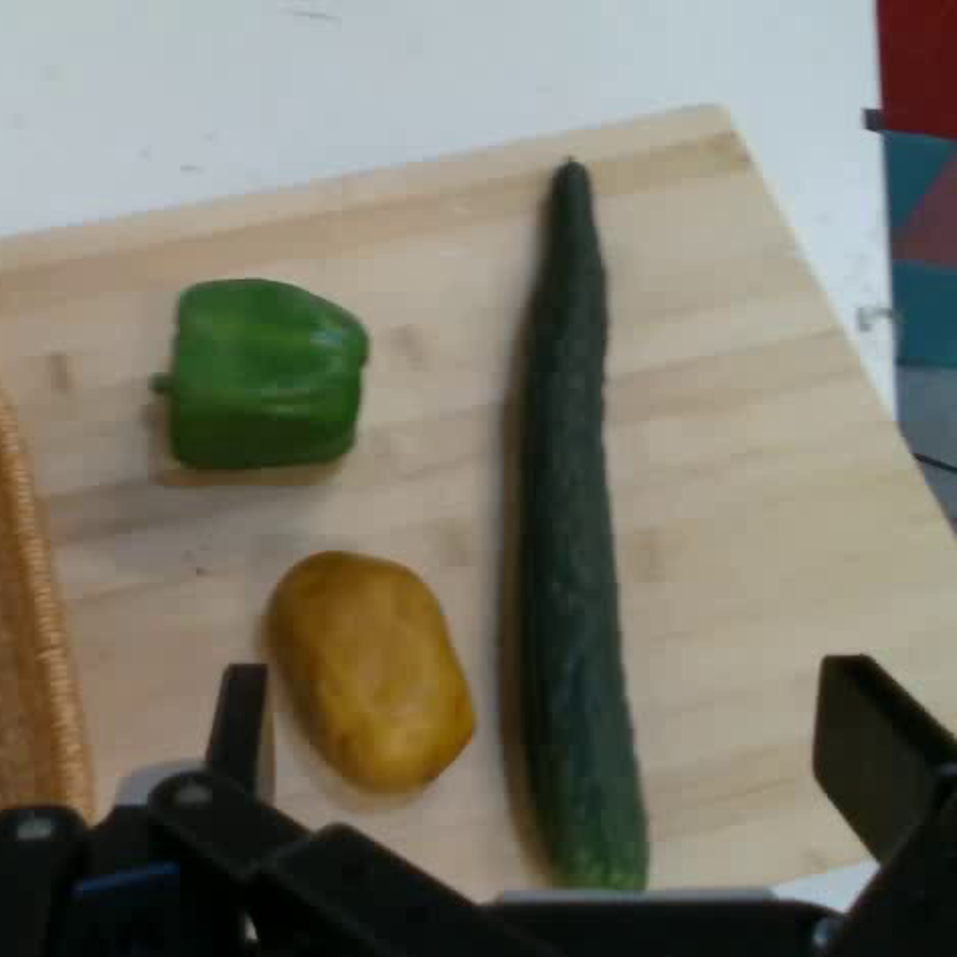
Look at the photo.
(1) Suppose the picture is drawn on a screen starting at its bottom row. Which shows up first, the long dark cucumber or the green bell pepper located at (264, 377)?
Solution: the long dark cucumber
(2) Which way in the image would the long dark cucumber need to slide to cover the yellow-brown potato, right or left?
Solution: left
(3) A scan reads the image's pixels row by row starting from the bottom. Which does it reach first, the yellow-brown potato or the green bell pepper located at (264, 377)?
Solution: the yellow-brown potato
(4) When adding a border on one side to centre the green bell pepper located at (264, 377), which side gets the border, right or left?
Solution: left
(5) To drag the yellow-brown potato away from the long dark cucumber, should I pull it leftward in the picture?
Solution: yes
